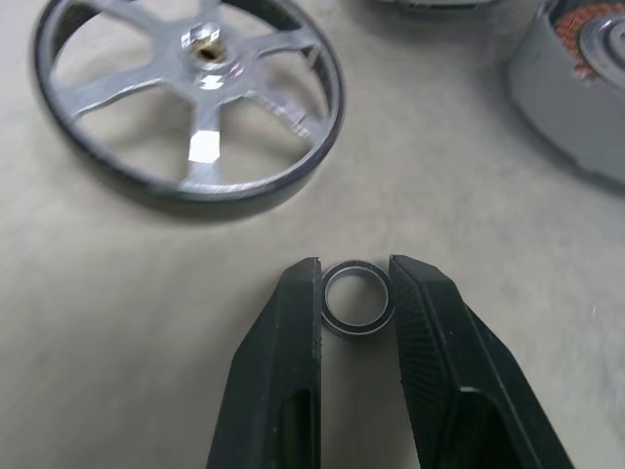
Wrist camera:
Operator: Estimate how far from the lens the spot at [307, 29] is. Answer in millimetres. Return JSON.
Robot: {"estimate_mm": 113}
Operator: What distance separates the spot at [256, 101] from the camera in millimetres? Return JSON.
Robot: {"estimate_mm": 100}
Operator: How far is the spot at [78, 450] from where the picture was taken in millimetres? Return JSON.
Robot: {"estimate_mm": 78}
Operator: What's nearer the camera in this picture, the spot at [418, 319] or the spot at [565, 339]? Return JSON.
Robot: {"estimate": "spot at [418, 319]"}
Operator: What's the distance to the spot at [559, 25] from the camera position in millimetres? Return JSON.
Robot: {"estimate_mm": 130}
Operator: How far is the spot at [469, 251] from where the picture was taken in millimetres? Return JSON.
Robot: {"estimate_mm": 110}
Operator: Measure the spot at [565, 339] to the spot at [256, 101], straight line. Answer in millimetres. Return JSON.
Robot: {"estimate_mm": 103}
